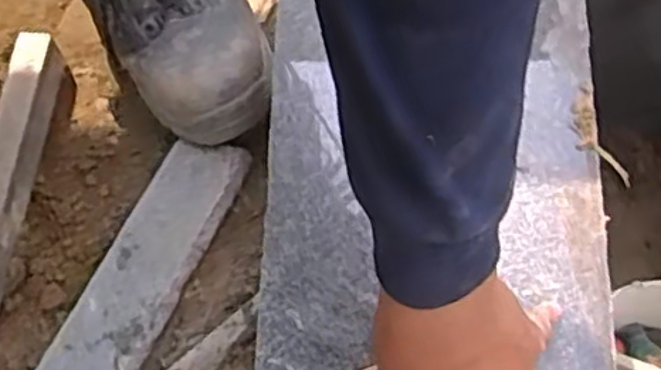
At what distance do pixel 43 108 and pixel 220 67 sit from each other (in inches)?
6.35

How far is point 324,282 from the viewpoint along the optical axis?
1.664 ft

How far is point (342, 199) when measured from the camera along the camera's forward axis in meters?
0.53

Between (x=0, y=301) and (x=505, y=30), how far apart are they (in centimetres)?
49.7

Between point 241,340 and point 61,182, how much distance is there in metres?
0.21

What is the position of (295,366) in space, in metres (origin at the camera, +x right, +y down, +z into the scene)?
(-0.020, 0.108, 0.490)

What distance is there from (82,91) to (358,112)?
1.574ft

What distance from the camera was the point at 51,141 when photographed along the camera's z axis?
697 millimetres

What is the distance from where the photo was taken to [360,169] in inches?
12.34

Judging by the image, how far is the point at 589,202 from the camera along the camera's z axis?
1.679 ft

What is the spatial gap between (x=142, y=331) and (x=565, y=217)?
30.2 cm

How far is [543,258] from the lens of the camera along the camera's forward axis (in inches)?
19.74

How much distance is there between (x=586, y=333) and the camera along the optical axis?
479 mm

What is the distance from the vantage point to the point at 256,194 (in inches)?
25.57

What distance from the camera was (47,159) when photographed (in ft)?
2.26

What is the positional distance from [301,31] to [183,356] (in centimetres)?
24.1

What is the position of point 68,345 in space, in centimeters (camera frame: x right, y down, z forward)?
(-18.1, 11.2, 59.0)

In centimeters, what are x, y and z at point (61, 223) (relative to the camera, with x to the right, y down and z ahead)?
(-20.8, 3.0, 66.4)
